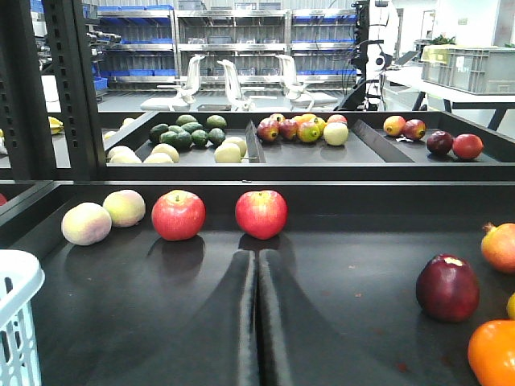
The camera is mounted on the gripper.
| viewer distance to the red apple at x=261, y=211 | 72.1 cm |
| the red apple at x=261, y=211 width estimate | 9.6 cm |
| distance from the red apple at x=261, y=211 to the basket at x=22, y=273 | 40.7 cm |
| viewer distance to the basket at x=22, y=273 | 39.5 cm |
